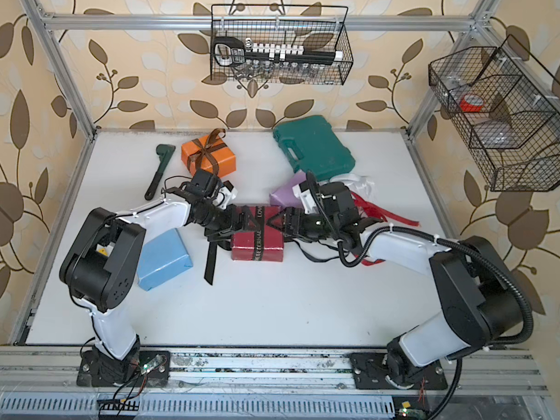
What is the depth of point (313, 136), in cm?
114.5
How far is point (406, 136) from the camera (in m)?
1.236
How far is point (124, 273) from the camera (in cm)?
49.4
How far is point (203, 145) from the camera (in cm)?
107.7
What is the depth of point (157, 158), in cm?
113.8
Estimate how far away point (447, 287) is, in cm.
46.9
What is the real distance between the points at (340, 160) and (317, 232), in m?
0.367
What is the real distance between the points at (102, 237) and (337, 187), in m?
0.486
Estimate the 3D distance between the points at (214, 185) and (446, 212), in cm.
76.9
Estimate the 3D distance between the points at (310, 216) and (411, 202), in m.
0.422
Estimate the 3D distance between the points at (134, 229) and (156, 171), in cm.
59.7
